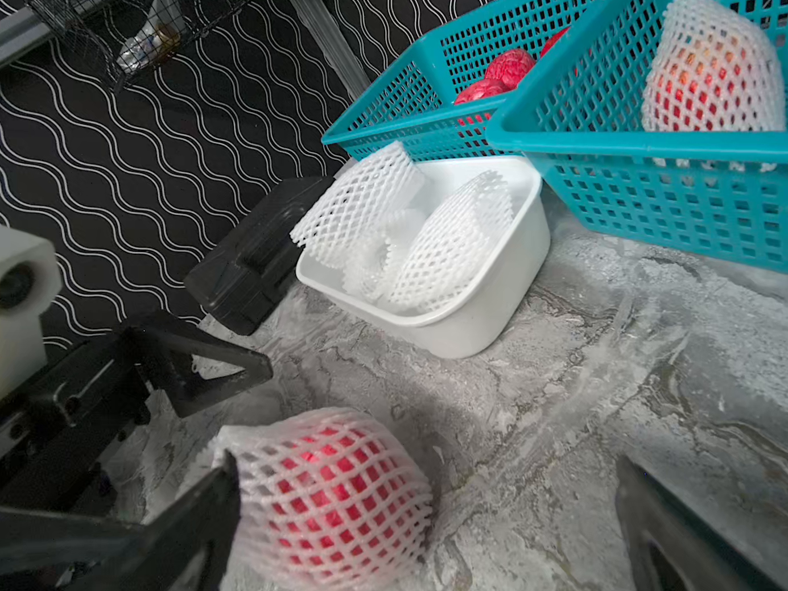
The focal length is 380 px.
(1) How far do I need to slide sideways to line up with the black case at x=236, y=282? Report lengths in mm. No need to be exact. Use a full sentence.
Solution: The horizontal offset in the image from the tool tip to the black case at x=236, y=282 is 241 mm left.
(2) Find the depth of the black case at x=236, y=282. Report lengths in mm. No need to be exact. Use a full sentence.
Solution: The black case at x=236, y=282 lies at roughly 469 mm from the camera.
(3) How far away from the fingertips is the white tub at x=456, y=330? Report lengths in mm. No need to be exact. Use a full sentence.
Solution: Right now, the white tub is 162 mm from the gripper tips.
